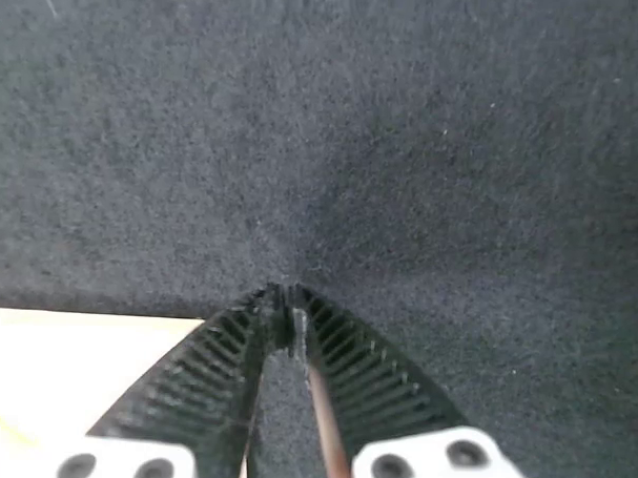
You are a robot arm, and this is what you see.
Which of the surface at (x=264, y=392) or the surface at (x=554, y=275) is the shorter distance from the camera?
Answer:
The surface at (x=554, y=275).
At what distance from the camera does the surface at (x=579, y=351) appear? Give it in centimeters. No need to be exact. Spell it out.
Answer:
Thirteen centimetres.
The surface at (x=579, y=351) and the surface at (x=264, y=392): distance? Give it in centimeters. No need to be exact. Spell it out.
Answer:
Nine centimetres.
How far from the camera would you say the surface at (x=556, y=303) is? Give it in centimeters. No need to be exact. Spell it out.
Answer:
Thirteen centimetres.
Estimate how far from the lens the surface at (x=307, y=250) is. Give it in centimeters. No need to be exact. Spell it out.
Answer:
Thirteen centimetres.
